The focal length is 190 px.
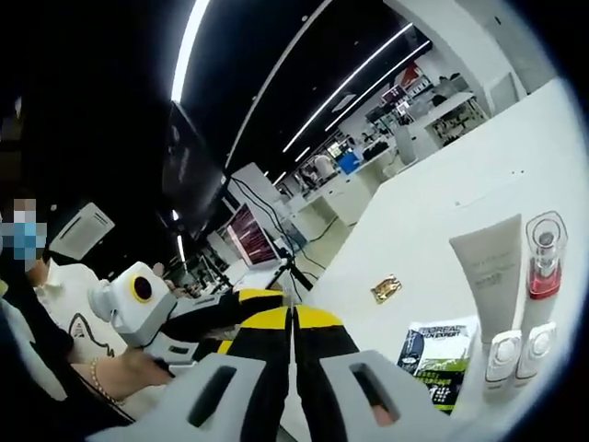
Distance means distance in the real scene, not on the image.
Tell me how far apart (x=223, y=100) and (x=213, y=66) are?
752mm

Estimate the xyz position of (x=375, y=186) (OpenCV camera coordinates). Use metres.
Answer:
(1.279, -0.534, 2.734)

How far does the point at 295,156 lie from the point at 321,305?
18.014ft

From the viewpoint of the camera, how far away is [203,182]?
574 millimetres

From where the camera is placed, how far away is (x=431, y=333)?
0.644 ft

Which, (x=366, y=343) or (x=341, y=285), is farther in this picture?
(x=341, y=285)

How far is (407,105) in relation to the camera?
3.613 metres

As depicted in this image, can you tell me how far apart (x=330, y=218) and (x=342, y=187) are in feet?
4.520

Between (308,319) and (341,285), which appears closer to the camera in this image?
(308,319)

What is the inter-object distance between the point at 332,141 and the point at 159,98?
4.985 m

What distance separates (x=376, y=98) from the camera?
4732 mm

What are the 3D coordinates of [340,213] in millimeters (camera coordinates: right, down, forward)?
(791, -139, 3127)

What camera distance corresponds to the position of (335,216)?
13.504 feet

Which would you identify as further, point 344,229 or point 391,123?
point 391,123

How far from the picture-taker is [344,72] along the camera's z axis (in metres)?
3.475

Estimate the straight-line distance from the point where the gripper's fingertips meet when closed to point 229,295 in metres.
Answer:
0.095

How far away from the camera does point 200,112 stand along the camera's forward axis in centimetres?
236.0

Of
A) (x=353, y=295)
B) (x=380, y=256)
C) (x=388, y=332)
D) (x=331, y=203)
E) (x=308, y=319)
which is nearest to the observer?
(x=308, y=319)

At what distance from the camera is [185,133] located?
1.630 ft

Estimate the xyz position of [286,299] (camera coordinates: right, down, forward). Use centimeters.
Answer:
(-0.5, 7.1, 16.7)

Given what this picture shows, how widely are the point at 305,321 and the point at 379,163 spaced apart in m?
3.089

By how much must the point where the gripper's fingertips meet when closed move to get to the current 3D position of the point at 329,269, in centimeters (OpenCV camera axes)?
(12.4, 11.8, 55.7)

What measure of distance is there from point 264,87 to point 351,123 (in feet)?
11.984

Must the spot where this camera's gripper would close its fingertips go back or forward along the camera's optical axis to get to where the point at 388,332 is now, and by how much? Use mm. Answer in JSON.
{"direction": "forward", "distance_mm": 140}

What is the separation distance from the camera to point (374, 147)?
2.371m

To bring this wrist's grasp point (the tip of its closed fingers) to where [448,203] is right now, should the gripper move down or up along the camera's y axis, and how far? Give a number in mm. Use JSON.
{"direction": "up", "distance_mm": 104}

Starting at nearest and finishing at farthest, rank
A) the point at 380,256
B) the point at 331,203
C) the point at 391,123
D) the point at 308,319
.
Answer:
1. the point at 308,319
2. the point at 380,256
3. the point at 331,203
4. the point at 391,123
